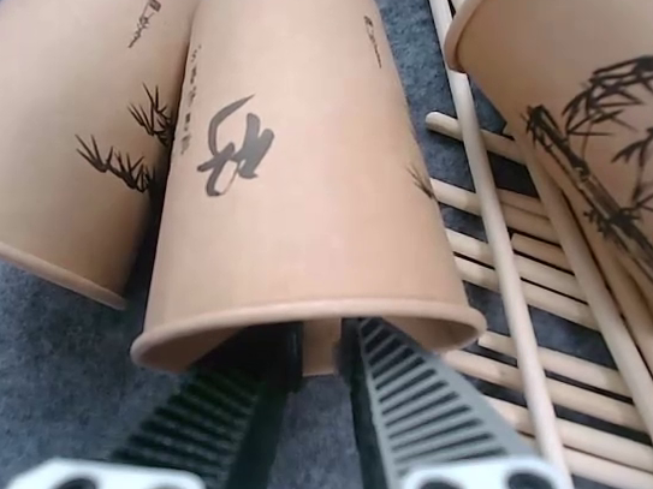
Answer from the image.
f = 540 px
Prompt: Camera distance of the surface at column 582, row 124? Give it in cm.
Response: About 10.4 centimeters

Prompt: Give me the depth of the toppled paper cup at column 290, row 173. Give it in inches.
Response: About 3.8 inches

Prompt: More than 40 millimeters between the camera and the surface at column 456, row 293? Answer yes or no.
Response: Yes

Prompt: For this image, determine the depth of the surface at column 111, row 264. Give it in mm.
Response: About 132 millimeters

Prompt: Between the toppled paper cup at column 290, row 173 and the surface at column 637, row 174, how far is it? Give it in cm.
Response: About 6.4 centimeters

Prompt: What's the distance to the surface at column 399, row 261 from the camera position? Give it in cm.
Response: About 9.2 centimeters

